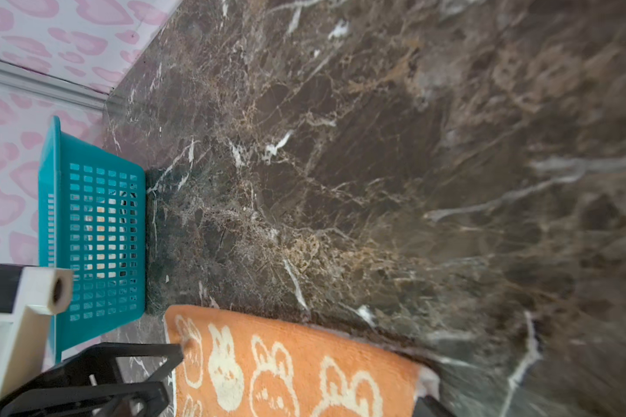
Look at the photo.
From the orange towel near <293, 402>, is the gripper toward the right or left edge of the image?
left
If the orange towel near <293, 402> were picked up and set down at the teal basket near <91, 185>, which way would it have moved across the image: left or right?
left
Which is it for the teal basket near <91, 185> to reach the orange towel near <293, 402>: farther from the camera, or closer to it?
closer
